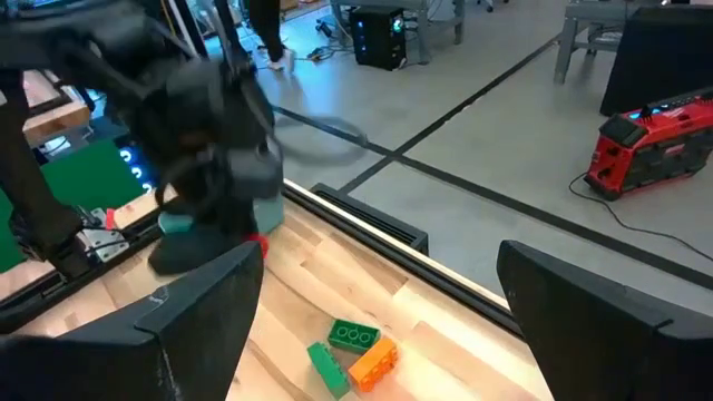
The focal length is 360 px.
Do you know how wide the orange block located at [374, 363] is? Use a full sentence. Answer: From the image, the width of the orange block located at [374, 363] is estimated at 3.6 cm.
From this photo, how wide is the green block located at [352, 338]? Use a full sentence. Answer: To grasp the green block located at [352, 338], the gripper must open about 3.7 cm.
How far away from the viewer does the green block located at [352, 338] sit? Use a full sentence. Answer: Relative to the camera, the green block located at [352, 338] sits at a depth of 47.0 cm.
